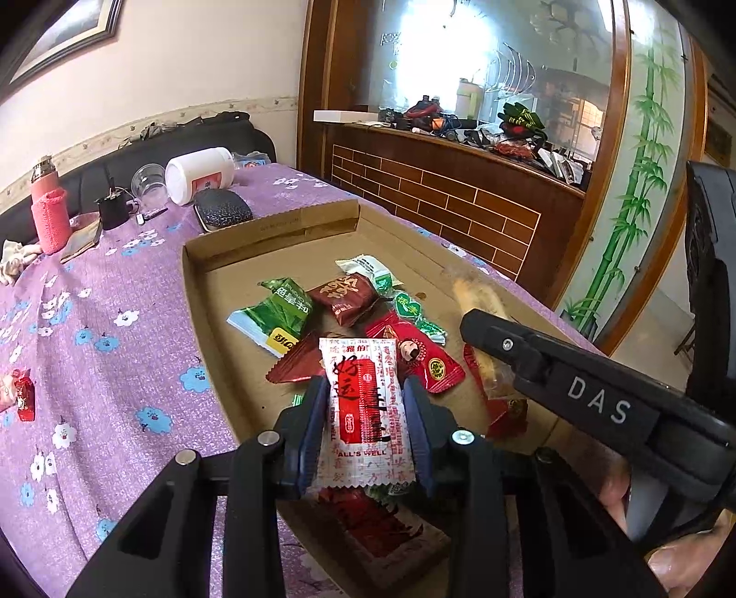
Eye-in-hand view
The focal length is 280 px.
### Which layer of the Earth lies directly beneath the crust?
The mantle

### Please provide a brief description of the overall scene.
A black gripper is positioned over an open cardboard box containing assorted wrapped snacks, with one packet between its jaws. The box rests on a cloth-covered surface in an indoor room, with several household items placed behind it. A wooden-framed partition with a cluttered ledge stands in the background.

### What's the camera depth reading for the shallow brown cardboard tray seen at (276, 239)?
0.278 meters.

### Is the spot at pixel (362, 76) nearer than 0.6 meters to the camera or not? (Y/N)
N.

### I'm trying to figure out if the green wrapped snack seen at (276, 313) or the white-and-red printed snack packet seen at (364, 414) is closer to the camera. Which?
The white-and-red printed snack packet.

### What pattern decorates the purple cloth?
Blue and white flowers

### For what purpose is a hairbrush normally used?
A hairbrush is normally used to smooth and detangle hair.

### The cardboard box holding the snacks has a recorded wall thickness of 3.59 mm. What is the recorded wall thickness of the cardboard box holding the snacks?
3.59 mm

